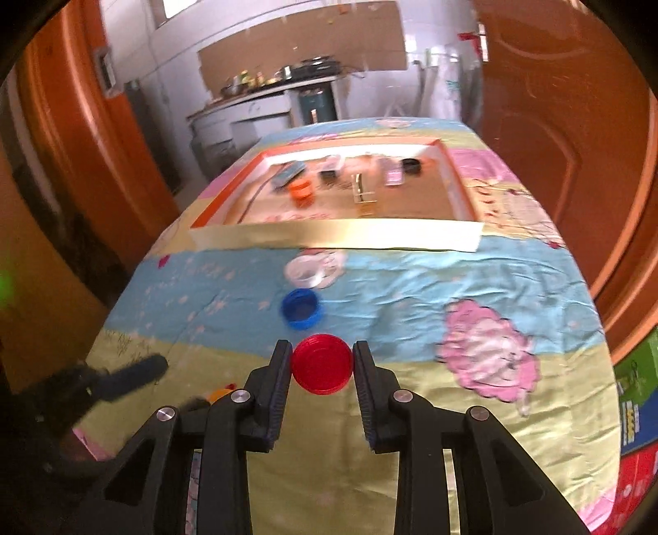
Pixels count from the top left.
If a lamp at the camera lit two equally pale objects, which would get less light, the red cap @ (323, 366) or the blue cap @ (300, 307)?
A. the blue cap
B. the red cap
A
With depth measured from the camera, does `depth(the red cap @ (323, 366)) > depth(the blue cap @ (300, 307))` hold?
A. no
B. yes
A
